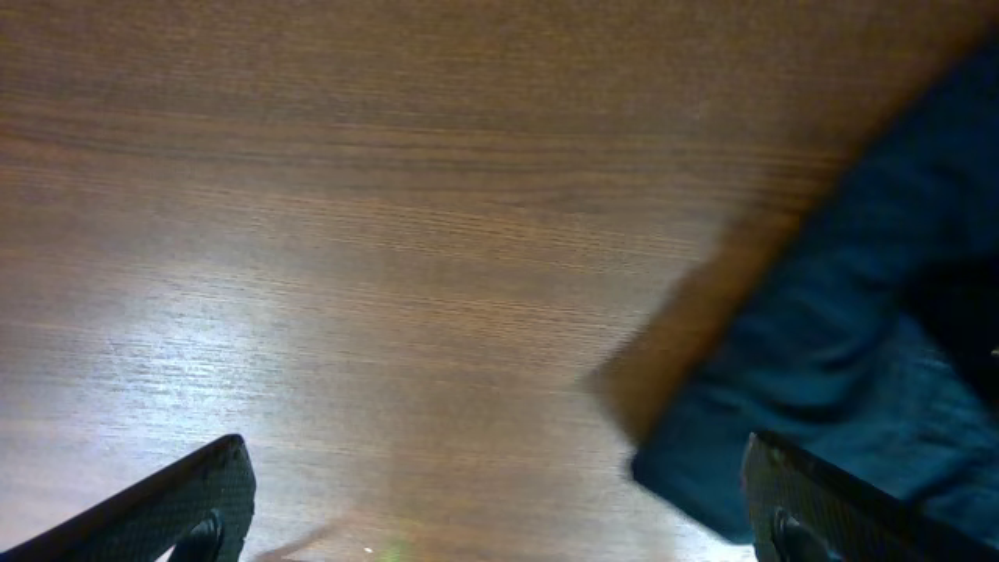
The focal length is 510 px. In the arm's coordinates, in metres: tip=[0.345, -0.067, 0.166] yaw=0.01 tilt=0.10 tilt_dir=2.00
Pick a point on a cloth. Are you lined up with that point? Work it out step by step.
Cloth: at (831, 372)
Spot straight below the gripper: (513, 223)
Gap right in the image ~ 0.176 m
Gap up in the image ~ -0.078 m
Image right, in the arm's axes = (cos(yaw), sin(yaw)) = (cos(0.01), sin(0.01)) = (1.000, 0.010)
Image up, in the arm's axes = (-sin(yaw), cos(yaw)) = (-0.010, 1.000)
Move = gap right * image right + gap up * image up = 0.176 * (1.000, 0.010) + (-0.078) * (-0.010, 1.000) = (0.177, -0.076) m
Target = tip + move = (0.345, -0.067) + (0.177, -0.076) = (0.522, -0.143) m
Distance to move = sqrt(0.177**2 + (-0.076)**2) = 0.193 m
Lined up (within 0.02 m)? 0.193 >= 0.02, so no
